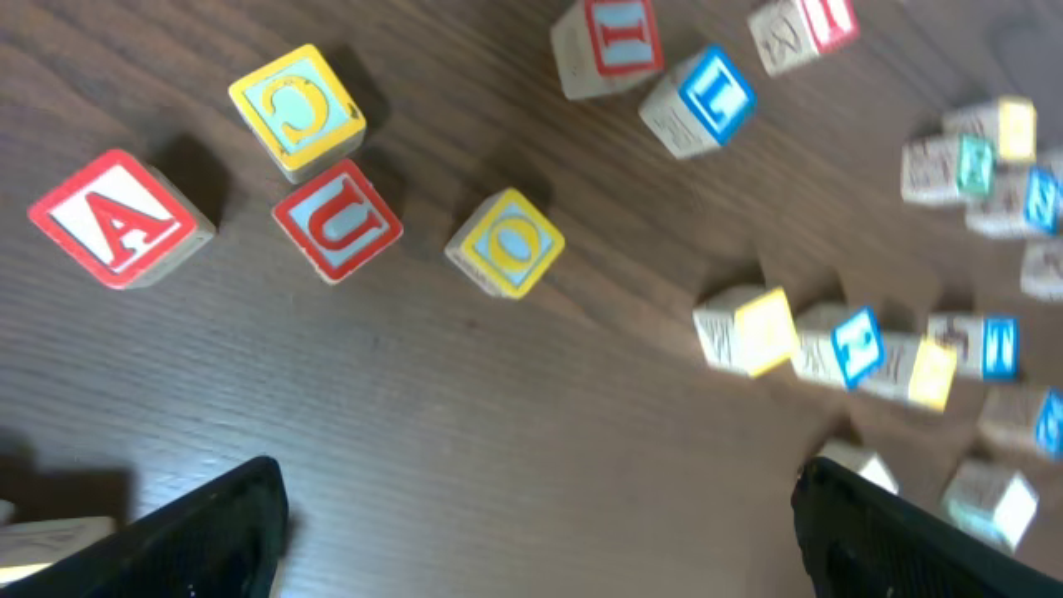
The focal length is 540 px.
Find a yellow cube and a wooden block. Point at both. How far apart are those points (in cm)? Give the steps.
Yellow cube: pixel (507, 243), depth ≈ 19.2 cm
Wooden block: pixel (301, 113), depth ≈ 16.7 cm
Gap in the image plane ≈ 7.3 cm
Depth gap = 19.2 - 16.7 = 2.5 cm
Distance = sqrt(gap in the image plane^2 + depth gap^2) = sqrt(7.3^2 + 2.5^2) = 7.7 cm
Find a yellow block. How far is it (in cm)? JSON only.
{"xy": [769, 343], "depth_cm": 23.6}
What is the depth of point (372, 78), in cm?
20.2
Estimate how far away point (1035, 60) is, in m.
0.344
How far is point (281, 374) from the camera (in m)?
0.197
